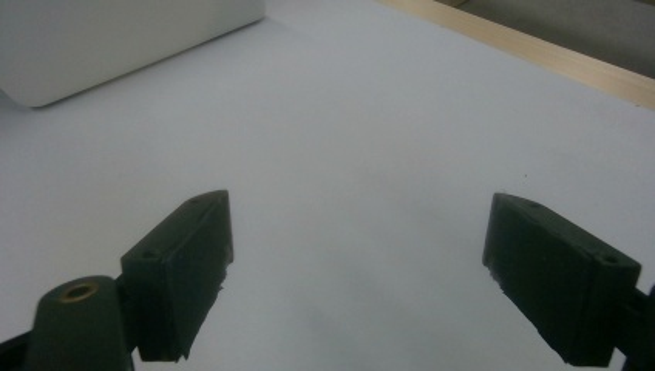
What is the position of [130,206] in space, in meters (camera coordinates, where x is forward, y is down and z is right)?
(0.229, 0.014, -0.134)

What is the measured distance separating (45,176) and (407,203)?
0.263 metres

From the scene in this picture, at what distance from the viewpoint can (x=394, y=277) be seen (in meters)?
0.193

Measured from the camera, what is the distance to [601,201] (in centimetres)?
21.8

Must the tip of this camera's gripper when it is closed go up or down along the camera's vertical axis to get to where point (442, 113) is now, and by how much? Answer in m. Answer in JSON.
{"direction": "up", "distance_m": 0.068}

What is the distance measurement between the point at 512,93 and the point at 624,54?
1684 millimetres

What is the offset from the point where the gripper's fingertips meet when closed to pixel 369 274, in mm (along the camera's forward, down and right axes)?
(83, 43, 16)

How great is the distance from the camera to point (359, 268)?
197mm

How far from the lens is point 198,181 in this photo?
0.241 meters

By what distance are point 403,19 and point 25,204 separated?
385 mm

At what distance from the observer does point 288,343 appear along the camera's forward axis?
0.568 ft

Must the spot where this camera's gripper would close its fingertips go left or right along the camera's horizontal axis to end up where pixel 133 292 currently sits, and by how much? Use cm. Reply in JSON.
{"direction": "left", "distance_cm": 4.7}

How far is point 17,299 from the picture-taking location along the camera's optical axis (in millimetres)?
191

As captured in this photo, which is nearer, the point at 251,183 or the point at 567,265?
the point at 567,265

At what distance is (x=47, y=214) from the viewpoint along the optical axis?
22.6 cm

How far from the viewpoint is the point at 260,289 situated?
192 millimetres

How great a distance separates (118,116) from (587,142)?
0.379 metres

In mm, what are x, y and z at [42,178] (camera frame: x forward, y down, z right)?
(245, -6, -209)

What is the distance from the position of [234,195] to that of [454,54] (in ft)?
0.832

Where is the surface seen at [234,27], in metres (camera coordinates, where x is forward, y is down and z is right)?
(0.360, -0.172, -0.099)

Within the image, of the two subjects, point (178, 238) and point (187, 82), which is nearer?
point (178, 238)

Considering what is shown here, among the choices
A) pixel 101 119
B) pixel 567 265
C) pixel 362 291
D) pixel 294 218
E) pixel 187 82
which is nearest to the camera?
pixel 567 265

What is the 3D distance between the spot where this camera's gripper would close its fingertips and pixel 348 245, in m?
0.099

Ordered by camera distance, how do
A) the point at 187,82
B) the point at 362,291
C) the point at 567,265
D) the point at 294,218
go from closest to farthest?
the point at 567,265
the point at 362,291
the point at 294,218
the point at 187,82

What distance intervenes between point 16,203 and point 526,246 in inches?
11.97

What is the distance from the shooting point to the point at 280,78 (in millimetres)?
314

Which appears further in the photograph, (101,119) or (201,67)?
(201,67)
